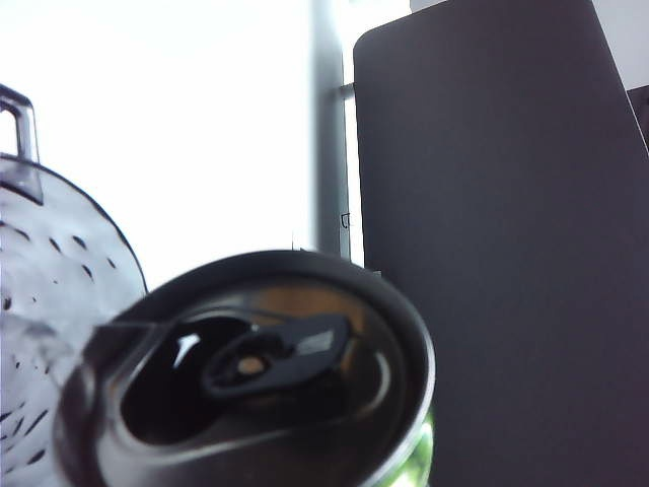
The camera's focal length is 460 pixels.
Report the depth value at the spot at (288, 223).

44.7 centimetres

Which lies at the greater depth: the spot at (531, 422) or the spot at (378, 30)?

The spot at (378, 30)

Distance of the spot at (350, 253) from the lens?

59.3 centimetres

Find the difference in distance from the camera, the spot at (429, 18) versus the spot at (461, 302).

17.6 centimetres

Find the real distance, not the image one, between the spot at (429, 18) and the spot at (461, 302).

42.6 centimetres

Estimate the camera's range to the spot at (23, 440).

12.2 centimetres

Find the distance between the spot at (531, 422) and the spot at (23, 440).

42.0 centimetres

